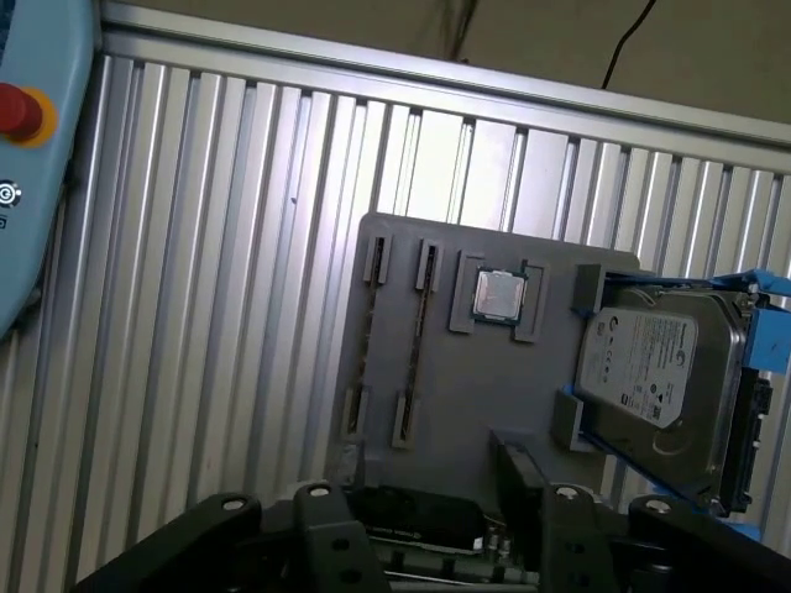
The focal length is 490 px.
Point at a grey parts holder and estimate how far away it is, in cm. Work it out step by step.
Pixel: (467, 376)
Edges: (344, 345), (572, 381)
Span in the image = sqrt((572 - 344)^2 + (381 - 345)^2) = 231 px
Physical span ≈ 16.8 cm
Distance = focal length * physical span / span in the image = 490 * 16.8 / 231 = 35.6 cm
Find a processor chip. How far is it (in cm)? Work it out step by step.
Pixel: (498, 289)
Edges: (494, 321), (503, 271)
Span in the image = sqrt((503 - 494)^2 + (321 - 271)^2) = 51 px
Physical span ≈ 3.5 cm
Distance = focal length * physical span / span in the image = 490 * 3.5 / 51 = 33.6 cm
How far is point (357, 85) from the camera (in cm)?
34.7
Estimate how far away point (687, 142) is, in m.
0.36
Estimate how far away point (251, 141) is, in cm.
34.7
